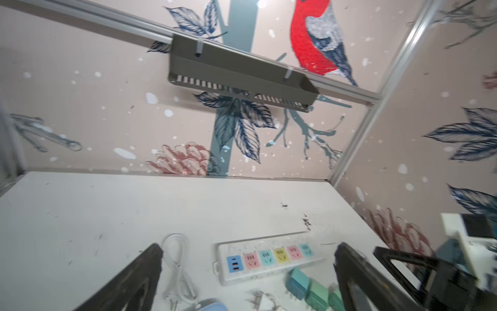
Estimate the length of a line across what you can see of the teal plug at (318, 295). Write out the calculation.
Actual size ≈ 4.8 cm
Edges: (307, 292), (328, 299)
Size in the image = sqrt((328 - 307)^2 + (299 - 292)^2) = 22 px
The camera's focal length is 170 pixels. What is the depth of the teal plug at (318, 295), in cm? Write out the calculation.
Distance from the camera = focal length * actual size / size in the image = 170 * 4.8 / 22 = 37.1 cm
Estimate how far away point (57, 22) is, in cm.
40.4
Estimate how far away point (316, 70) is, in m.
0.635
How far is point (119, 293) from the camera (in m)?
0.065
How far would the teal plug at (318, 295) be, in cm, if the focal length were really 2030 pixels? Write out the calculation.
Distance from the camera = focal length * actual size / size in the image = 2030 * 4.8 / 22 = 442.9 cm
